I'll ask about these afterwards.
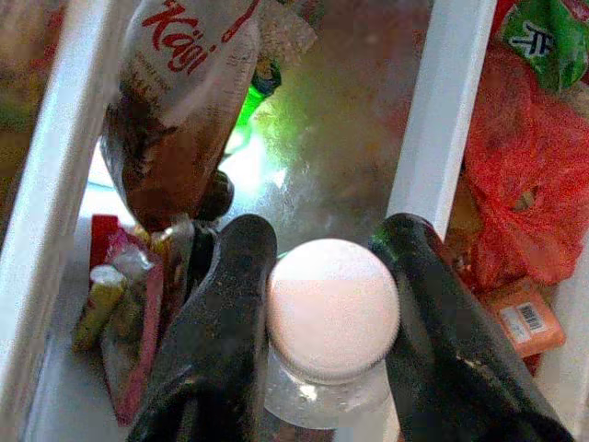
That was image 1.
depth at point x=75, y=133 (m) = 0.10
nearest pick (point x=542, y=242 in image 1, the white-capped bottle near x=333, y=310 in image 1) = white-capped bottle near x=333, y=310 in image 1
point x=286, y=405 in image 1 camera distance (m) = 0.09
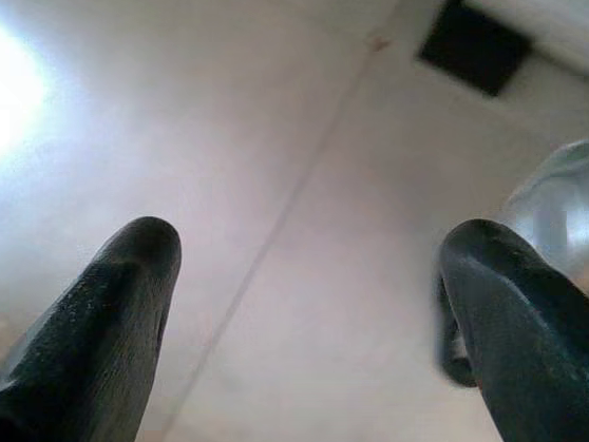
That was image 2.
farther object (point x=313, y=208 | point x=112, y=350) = point x=313, y=208
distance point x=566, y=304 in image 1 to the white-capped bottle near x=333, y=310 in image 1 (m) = 0.30
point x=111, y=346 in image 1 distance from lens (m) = 0.43
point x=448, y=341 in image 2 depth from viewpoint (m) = 0.55
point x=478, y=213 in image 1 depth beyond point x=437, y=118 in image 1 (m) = 0.10
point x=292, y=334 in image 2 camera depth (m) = 0.58
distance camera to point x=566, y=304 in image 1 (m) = 0.29
